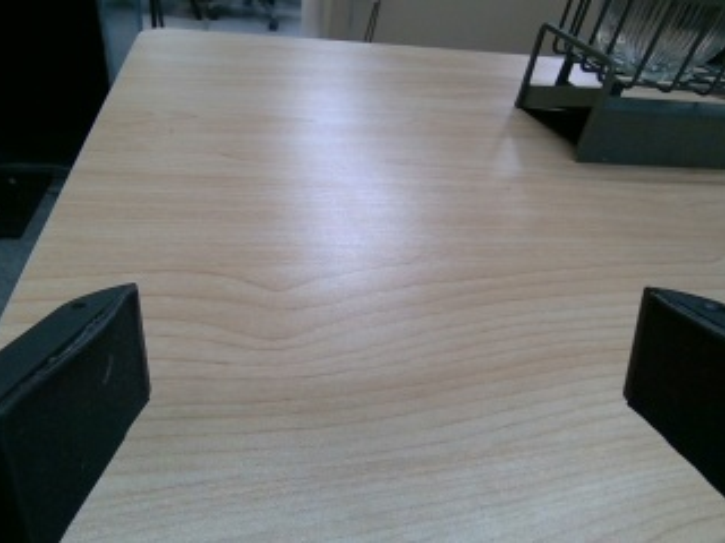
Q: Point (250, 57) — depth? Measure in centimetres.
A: About 39.1 cm.
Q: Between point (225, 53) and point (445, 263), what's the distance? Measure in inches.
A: About 11.4 in.
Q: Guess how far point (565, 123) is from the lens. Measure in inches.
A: About 14.6 in.
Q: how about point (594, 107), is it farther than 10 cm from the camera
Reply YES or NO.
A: YES.
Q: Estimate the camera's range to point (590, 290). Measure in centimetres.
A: About 21.4 cm.
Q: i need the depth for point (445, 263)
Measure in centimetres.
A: About 21.4 cm.
